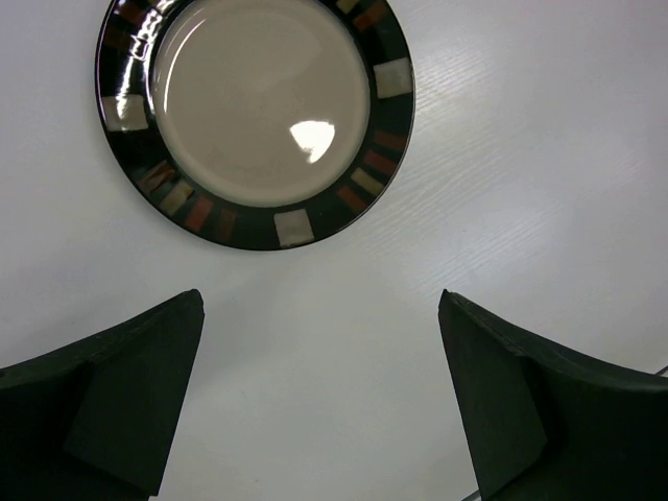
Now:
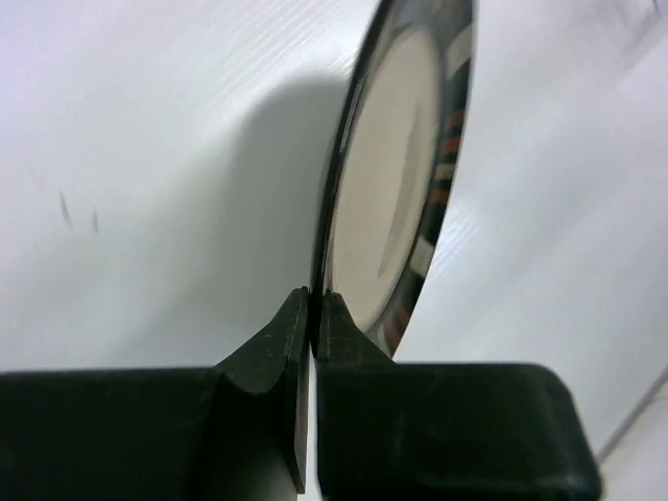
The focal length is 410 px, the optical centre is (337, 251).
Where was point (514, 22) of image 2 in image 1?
out of view
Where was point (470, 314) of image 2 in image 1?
[527, 220]
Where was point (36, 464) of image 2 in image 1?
on the gripper
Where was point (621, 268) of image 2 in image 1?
out of view
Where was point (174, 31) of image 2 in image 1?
out of view
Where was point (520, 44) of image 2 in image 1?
out of view
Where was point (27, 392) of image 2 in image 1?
on the gripper
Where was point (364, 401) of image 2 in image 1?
on the gripper
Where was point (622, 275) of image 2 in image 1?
out of view
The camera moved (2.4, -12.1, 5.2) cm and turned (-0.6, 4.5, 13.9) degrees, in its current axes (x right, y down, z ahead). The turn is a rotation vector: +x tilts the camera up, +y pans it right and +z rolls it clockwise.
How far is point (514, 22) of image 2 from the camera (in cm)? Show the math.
Same point in image 1: out of view, so can't triangulate
Depth by eye ≈ 31.6 cm
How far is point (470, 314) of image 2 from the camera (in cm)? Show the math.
Same point in image 1: (527, 220)
Lens distortion: small
Corrected for the turn = (527, 220) rotated by (0.6, -4.5, -13.9) degrees = (477, 177)
Disparity in y = 177 - 314 = -137 px
Pixels from centre = 177 - 251 = -74 px
Depth = (focal length × move down - pixels from centre × move ahead) / disparity = (410 × (-12.1) - (-74) × 5.2) / (-137) = (-4961 - (-384.8)) / (-137) = -4576.2 / (-137) = 33.4 cm
